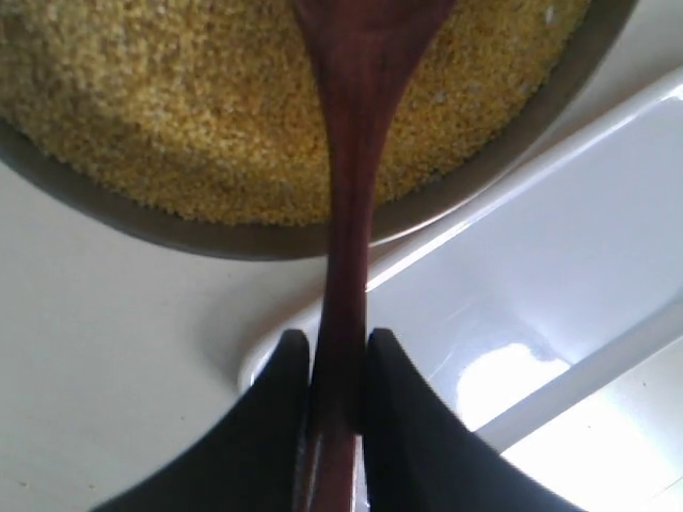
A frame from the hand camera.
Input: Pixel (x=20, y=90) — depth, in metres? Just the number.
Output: 0.101
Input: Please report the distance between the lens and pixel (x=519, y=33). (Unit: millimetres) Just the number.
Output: 127
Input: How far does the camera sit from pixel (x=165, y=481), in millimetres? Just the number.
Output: 63
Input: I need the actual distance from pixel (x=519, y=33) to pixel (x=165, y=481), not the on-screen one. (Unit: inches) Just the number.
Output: 4.7
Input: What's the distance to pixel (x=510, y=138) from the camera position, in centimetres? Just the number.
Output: 13.9
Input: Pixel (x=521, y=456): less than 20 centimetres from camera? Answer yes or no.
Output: No
